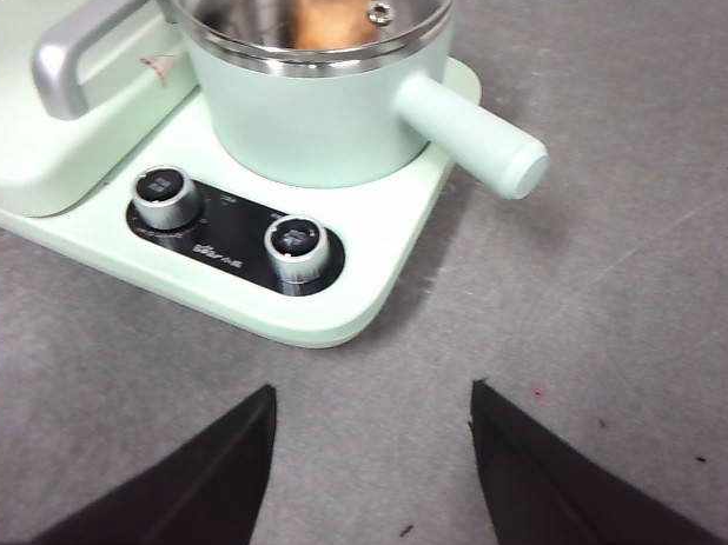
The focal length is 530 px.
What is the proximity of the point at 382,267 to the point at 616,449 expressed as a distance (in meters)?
0.162

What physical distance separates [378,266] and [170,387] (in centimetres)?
14.0

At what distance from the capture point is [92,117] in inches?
12.28

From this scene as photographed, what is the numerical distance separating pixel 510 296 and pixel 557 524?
0.279m

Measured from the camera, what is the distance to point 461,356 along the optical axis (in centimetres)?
32.1

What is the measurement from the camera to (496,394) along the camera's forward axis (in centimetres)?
11.3

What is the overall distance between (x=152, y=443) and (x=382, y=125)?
215mm

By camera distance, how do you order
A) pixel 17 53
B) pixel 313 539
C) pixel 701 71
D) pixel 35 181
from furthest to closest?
1. pixel 701 71
2. pixel 17 53
3. pixel 35 181
4. pixel 313 539

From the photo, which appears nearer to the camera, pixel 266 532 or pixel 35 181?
pixel 266 532

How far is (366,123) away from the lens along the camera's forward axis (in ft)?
0.946

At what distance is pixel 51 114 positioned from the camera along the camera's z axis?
1.009 feet

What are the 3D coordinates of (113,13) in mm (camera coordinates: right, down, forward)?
(-144, -149, 309)

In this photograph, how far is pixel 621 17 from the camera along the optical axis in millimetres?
533

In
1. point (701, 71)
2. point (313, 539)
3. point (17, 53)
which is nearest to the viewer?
point (313, 539)

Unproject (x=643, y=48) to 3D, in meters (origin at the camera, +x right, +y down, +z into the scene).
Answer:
(0.265, -0.212, 0.502)

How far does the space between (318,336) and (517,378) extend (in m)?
0.124

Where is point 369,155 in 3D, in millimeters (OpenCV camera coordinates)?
(3, -68, 309)

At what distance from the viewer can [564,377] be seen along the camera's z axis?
0.313 m

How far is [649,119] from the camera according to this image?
444mm

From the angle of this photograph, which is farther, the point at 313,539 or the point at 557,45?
the point at 557,45

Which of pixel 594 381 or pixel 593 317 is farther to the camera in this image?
pixel 593 317

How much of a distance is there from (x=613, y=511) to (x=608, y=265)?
0.319 metres

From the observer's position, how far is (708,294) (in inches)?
13.60
